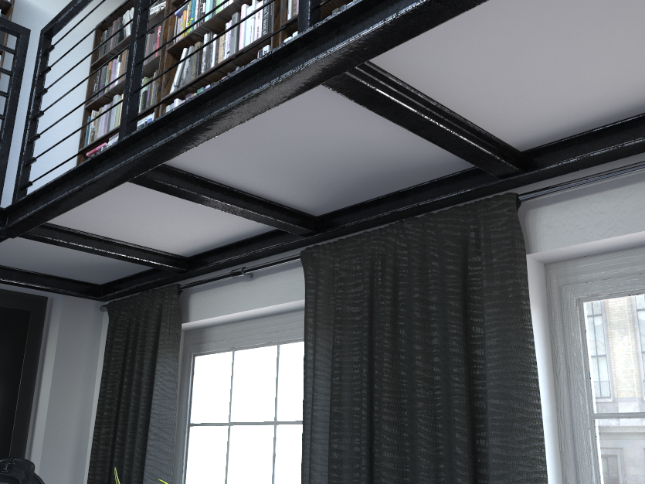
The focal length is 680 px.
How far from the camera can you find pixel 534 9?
142 cm

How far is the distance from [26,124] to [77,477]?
1.94 metres

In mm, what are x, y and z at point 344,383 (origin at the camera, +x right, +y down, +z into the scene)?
(74, 483, 2354)

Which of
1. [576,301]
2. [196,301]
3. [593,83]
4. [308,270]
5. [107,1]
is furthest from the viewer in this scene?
[107,1]

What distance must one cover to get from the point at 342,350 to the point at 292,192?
0.59 metres

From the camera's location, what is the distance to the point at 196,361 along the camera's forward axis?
343 cm

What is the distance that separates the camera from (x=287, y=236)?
2.84 metres

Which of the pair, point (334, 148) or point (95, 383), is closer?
point (334, 148)

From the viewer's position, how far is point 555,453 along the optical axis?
1996mm

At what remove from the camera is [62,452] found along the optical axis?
3631 millimetres

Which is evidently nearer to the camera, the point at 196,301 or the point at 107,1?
the point at 196,301

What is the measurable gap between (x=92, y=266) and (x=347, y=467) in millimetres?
1864

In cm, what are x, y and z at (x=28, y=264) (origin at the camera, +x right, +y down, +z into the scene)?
(-151, 12, 349)

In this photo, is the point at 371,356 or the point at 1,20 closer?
the point at 371,356

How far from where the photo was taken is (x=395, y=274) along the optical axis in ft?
7.57

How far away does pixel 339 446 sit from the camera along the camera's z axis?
2291 mm

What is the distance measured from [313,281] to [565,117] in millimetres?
1131

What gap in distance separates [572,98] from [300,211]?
1.16 meters

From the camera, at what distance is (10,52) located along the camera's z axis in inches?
114

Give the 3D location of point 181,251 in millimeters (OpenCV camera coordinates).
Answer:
(-660, 45, 3205)

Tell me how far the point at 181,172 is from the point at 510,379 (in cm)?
122

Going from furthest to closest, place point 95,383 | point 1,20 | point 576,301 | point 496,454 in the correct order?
point 95,383 → point 1,20 → point 576,301 → point 496,454

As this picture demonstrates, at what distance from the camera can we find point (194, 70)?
10.8 feet
